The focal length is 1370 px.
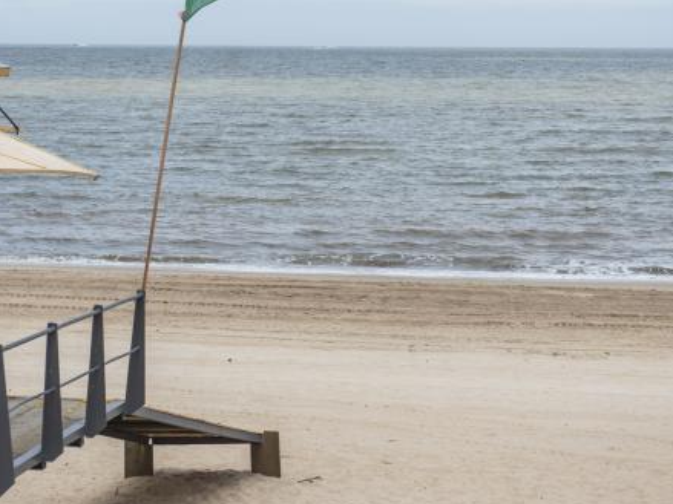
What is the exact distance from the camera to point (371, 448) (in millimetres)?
12546

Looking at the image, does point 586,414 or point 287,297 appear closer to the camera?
point 586,414

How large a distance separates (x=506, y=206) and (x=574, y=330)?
1725 cm

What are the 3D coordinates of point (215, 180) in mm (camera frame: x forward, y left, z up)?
(42064, 3729, 2218)

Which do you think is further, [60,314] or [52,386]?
[60,314]

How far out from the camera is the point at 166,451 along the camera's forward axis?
1260 cm

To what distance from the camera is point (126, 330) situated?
58.4 ft

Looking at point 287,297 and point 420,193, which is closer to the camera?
point 287,297

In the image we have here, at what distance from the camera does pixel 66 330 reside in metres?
17.9

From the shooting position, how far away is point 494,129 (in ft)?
215

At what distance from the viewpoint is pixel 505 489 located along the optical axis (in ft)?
37.4

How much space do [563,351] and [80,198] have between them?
21255 mm

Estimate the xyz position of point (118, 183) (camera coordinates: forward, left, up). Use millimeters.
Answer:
(41384, 6603, 2091)

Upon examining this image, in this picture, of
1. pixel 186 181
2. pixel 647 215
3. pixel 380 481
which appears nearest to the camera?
pixel 380 481

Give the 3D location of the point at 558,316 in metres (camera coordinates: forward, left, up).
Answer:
(20.22, -3.26, -0.94)

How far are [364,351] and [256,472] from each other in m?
5.68

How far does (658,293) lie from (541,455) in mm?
10790

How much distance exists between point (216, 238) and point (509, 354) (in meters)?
13.4

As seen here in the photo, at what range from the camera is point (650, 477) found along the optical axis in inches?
469

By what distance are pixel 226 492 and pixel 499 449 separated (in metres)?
2.74

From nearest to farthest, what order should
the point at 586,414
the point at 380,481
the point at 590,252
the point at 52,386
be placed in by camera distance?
1. the point at 52,386
2. the point at 380,481
3. the point at 586,414
4. the point at 590,252

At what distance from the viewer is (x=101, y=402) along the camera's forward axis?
30.6ft

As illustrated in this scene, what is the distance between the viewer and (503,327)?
63.2ft
